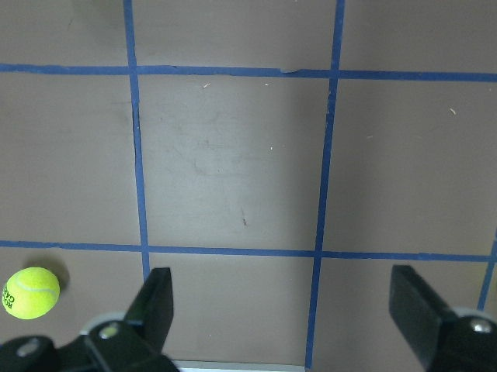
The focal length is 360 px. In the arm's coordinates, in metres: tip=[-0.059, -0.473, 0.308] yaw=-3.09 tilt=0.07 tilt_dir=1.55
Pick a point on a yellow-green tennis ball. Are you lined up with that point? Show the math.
Yellow-green tennis ball: pixel (32, 291)
Spot straight below the gripper: (270, 147)
Offset right in the image ≈ -0.307 m
Offset up in the image ≈ -0.175 m
Image right, in the arm's axes = (cos(yaw), sin(yaw)) = (cos(-3.09), sin(-3.09)) = (-0.999, -0.052)
Image up, in the arm's axes = (-sin(yaw), cos(yaw)) = (0.052, -0.999)
Move = offset right × image right + offset up × image up = -0.307 × (-0.999, -0.052) + (-0.175) × (0.052, -0.999) = (0.298, 0.191) m
Target = tip + move = (-0.059, -0.473) + (0.298, 0.191) = (0.239, -0.282) m
Distance to move = √(0.298² + 0.191²) = 0.354 m
Lined up (within 0.02 m)? 0.354 ≥ 0.02, so no
